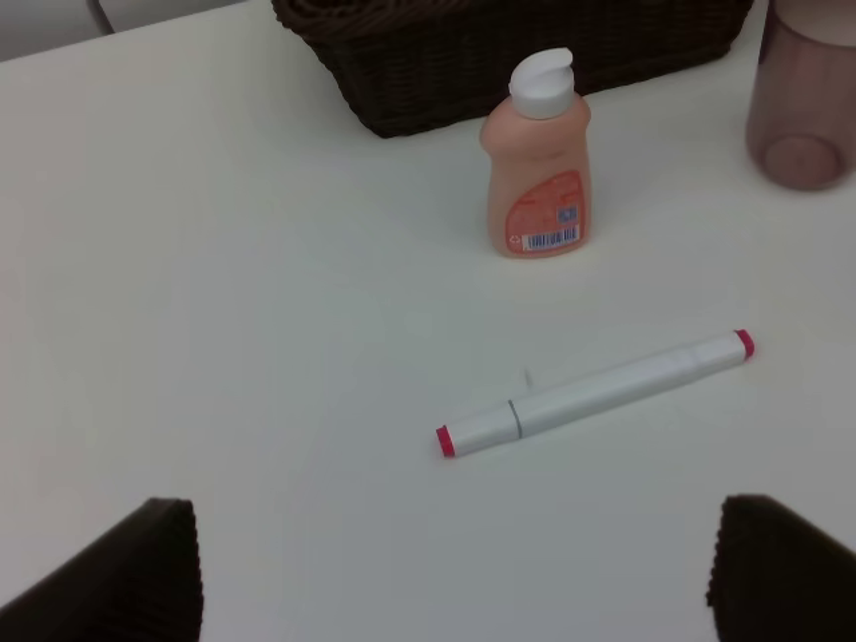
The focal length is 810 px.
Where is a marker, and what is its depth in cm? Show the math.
Location: (522, 417)
Edges: (441, 442), (754, 344)
Span in pixels = sqrt((754 - 441)^2 + (442 - 344)^2) = 328 px
Actual span: about 15.6 cm
Distance = focal length * actual span / span in pixels = 810 * 15.6 / 328 = 38.5 cm
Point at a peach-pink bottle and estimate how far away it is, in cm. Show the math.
Location: (532, 134)
Edges: (488, 153), (587, 153)
Span in pixels = 587 - 488 = 99 px
Actual span: about 4.9 cm
Distance = focal length * actual span / span in pixels = 810 * 4.9 / 99 = 40.1 cm
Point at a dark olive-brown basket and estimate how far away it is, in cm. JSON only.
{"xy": [417, 66], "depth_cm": 46.1}
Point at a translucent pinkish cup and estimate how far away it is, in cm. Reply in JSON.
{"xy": [800, 133], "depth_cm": 41.9}
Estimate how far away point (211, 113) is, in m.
0.54
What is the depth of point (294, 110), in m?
0.53
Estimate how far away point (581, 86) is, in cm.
50.9
